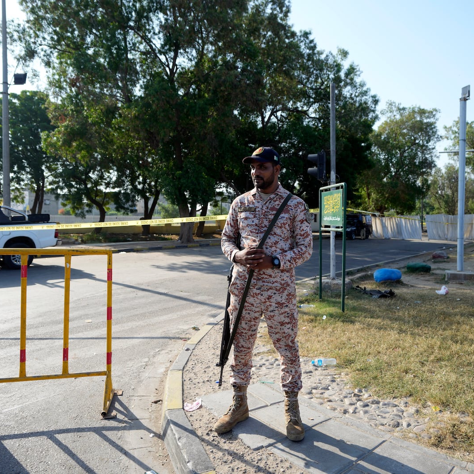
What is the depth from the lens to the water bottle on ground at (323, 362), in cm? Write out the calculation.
Opposite edges: (310, 362), (336, 362)
True size parallel to the image plane ≈ 26.8 cm
Apparent size = 336 − 310 = 26 px
Focal length ≈ 430 px
Distance from the camera = focal length × true size / apparent size = 430 × 26.8 / 26 = 443.2 cm
